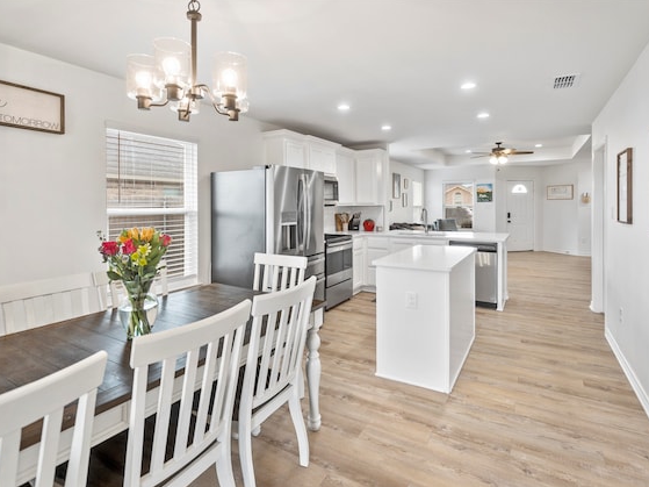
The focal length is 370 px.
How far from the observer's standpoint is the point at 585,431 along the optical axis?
2263 millimetres

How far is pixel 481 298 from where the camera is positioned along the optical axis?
5.00 metres

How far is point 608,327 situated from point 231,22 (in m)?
4.32

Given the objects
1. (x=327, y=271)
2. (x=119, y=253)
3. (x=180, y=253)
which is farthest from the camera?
(x=327, y=271)

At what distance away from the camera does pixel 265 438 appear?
2.22 m

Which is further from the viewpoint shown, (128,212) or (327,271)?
(327,271)

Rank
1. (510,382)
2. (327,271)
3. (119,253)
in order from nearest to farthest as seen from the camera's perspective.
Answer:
(119,253)
(510,382)
(327,271)

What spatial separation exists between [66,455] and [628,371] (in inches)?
145

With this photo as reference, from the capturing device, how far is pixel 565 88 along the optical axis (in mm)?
3556

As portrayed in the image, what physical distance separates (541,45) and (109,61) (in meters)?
3.10

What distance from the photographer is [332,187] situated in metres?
5.59

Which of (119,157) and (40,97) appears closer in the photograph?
(40,97)

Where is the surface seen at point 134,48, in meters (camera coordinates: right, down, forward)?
(-1.31, -1.34, 2.57)

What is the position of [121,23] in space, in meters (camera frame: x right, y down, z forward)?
(-1.23, -1.33, 2.25)

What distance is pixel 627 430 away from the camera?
227 centimetres

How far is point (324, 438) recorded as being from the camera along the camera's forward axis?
7.25 feet

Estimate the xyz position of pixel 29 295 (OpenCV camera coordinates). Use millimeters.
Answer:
(-1494, 264, 1885)

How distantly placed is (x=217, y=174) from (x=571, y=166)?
389 inches

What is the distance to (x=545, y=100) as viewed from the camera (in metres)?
3.97

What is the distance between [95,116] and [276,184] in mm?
1625

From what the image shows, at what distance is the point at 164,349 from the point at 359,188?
18.3ft

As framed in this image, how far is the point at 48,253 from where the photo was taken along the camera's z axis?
2721mm

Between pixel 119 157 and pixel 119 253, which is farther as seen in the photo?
pixel 119 157
